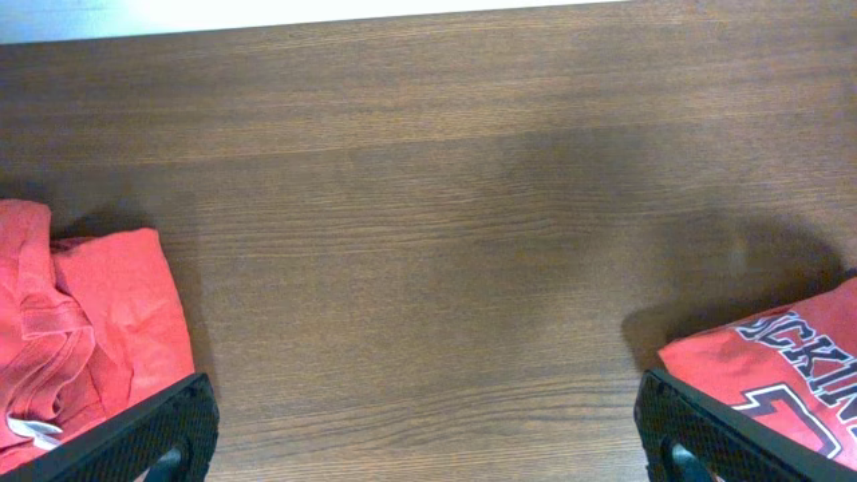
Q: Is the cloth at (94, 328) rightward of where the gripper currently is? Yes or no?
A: no
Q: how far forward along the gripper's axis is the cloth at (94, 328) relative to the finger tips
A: approximately 21 cm
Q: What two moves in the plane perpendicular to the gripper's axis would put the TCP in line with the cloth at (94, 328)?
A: left 27 cm / down 14 cm
